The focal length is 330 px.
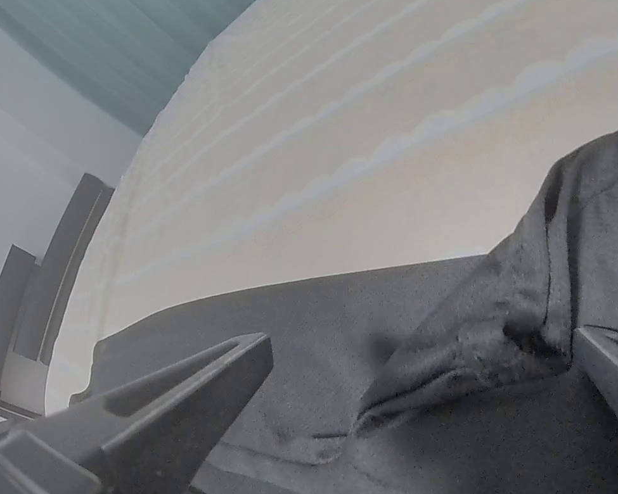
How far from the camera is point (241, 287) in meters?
0.228

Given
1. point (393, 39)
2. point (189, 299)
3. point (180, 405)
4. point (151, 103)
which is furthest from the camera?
point (151, 103)

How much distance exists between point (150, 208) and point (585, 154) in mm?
560

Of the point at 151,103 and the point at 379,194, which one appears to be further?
the point at 151,103

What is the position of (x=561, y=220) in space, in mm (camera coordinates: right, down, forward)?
(78, -5, 82)

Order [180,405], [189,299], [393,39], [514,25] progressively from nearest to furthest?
[180,405] < [514,25] < [393,39] < [189,299]

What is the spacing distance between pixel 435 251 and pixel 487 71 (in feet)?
0.335

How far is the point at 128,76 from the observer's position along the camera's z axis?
1.845 meters

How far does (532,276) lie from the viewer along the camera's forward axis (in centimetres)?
8.5

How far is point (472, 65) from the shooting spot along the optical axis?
0.483ft

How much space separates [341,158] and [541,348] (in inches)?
6.11

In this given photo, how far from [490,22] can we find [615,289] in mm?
173

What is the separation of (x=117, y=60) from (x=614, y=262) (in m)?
2.354

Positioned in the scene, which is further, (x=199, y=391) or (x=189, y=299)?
(x=189, y=299)

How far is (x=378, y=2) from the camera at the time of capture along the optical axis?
0.271 metres

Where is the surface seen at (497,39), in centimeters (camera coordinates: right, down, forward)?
(10.1, -11.6, 13.8)

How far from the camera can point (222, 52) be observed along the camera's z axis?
81.9 cm

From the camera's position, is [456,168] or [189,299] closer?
[456,168]

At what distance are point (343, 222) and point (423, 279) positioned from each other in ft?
0.216

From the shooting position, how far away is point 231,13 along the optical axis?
1.396 meters

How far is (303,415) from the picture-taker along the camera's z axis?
13.8 cm

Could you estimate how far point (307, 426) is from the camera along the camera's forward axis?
134mm

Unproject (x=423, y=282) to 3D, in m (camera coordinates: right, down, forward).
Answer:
(0.042, 0.014, 0.120)
